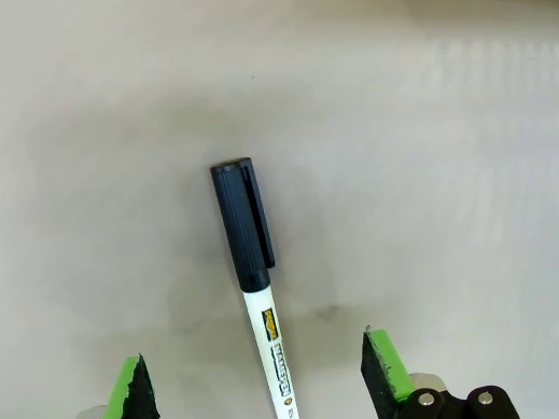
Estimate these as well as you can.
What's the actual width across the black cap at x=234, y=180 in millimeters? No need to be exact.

15 mm

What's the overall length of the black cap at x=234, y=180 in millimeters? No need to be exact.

51 mm

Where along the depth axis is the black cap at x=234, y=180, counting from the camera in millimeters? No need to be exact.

141 mm

